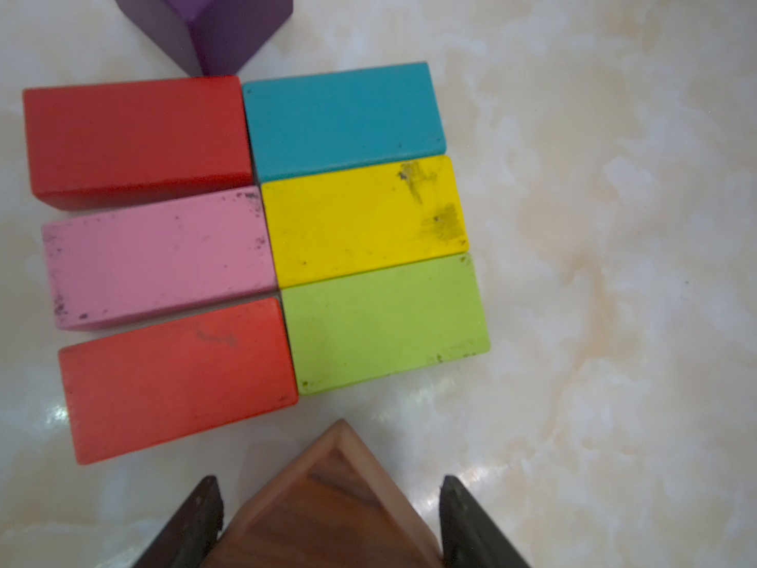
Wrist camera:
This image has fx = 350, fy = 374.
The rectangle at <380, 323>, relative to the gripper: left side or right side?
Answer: right
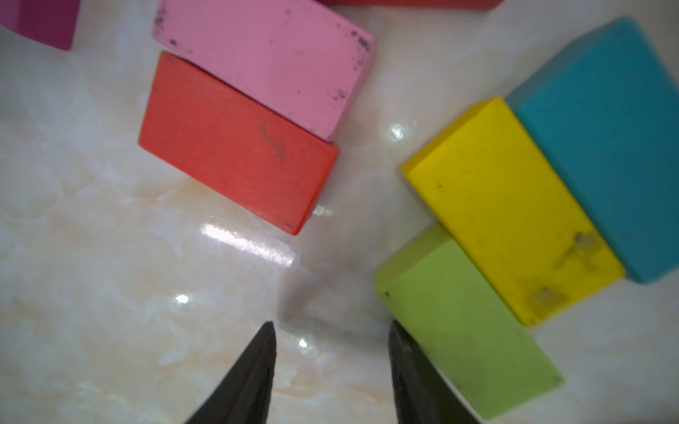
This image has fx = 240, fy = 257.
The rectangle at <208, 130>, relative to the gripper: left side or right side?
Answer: left
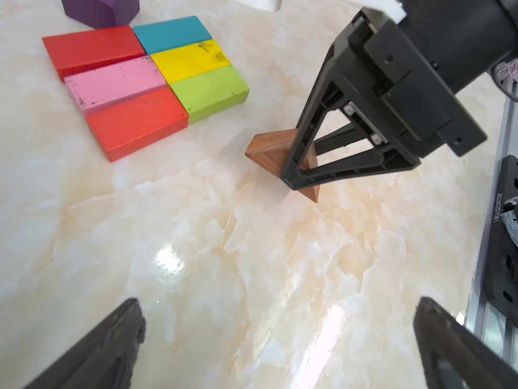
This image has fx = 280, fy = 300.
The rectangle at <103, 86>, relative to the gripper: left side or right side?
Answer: left
